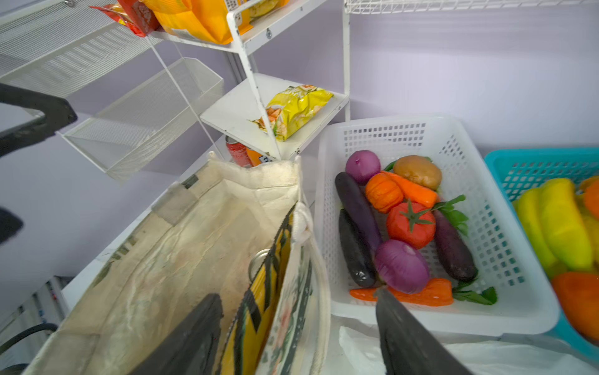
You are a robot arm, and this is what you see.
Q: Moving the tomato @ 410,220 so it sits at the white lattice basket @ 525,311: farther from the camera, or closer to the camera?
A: closer
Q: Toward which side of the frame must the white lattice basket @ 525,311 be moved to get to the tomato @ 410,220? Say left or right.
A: left
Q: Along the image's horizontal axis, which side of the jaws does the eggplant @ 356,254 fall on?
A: right
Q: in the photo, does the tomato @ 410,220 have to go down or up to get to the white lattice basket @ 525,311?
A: down
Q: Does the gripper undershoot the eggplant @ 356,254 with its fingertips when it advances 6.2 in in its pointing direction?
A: yep
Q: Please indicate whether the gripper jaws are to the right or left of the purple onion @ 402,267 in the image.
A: left
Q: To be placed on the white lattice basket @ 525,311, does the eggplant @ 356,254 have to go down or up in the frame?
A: down
